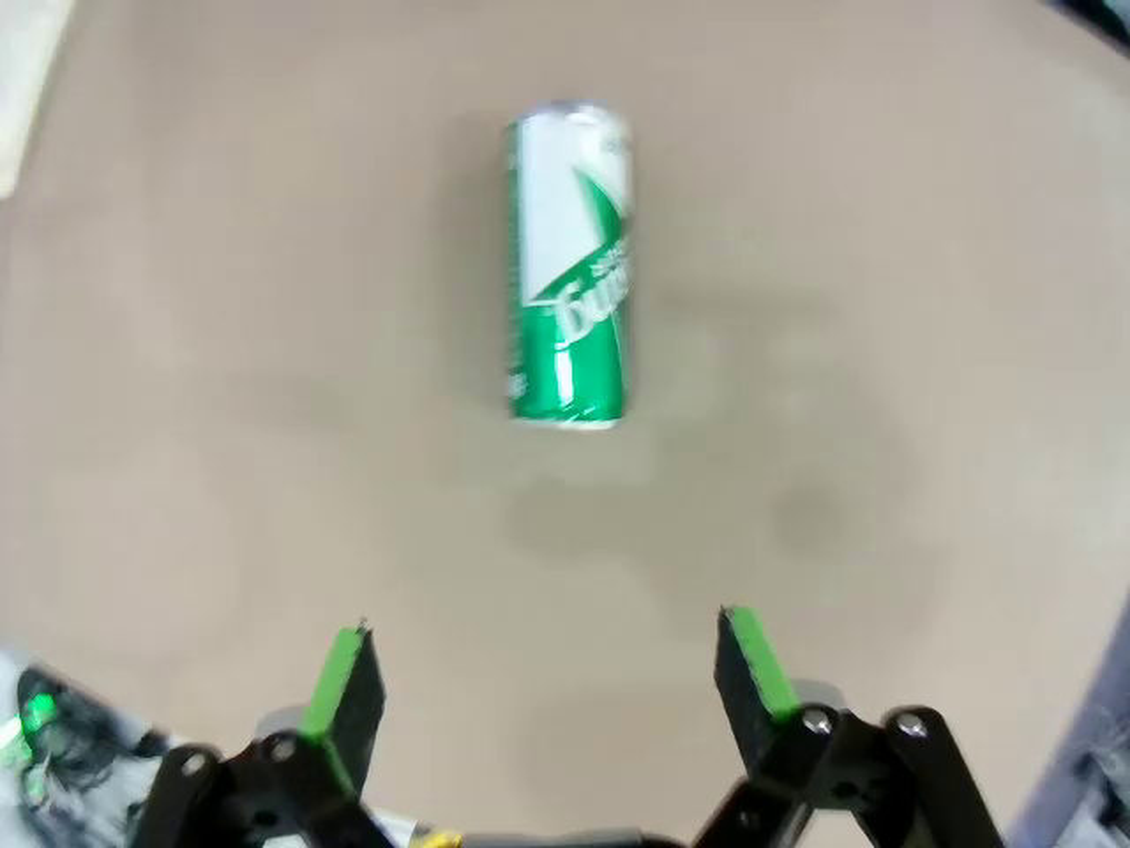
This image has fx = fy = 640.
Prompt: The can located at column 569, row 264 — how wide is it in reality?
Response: about 4.9 centimetres

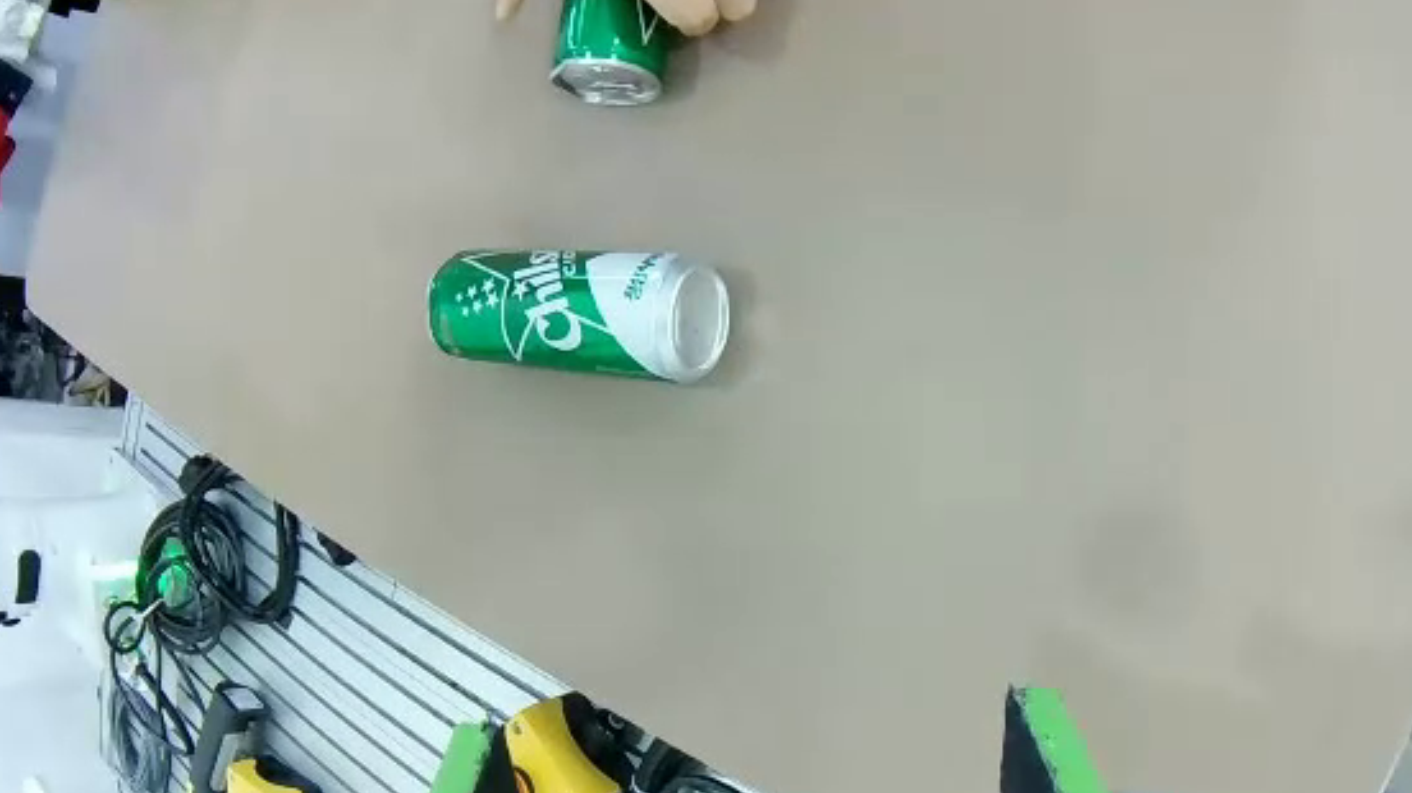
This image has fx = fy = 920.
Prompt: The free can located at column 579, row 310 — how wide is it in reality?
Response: about 5.0 centimetres

